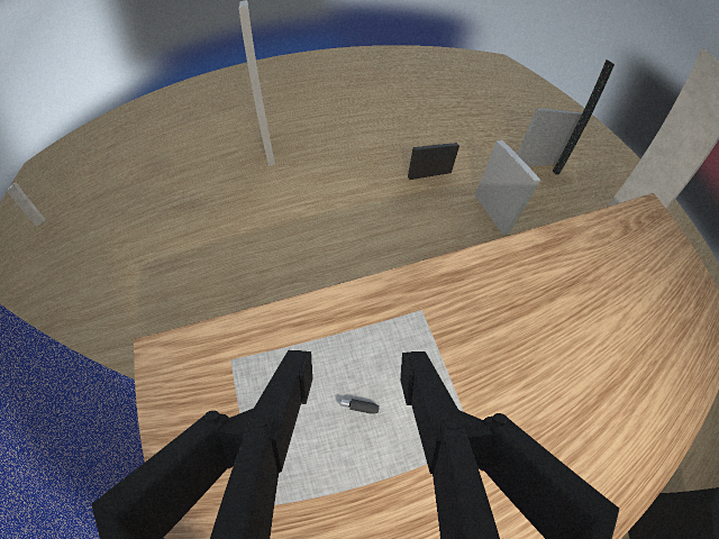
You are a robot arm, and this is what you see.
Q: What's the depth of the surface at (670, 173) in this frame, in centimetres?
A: 81.0
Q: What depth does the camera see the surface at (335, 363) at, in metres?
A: 0.394
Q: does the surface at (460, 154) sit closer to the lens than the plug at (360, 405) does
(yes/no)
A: No.
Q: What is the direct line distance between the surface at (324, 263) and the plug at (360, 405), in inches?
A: 46.8
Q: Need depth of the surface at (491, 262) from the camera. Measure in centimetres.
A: 49.2
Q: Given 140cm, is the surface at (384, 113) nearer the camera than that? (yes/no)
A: No.
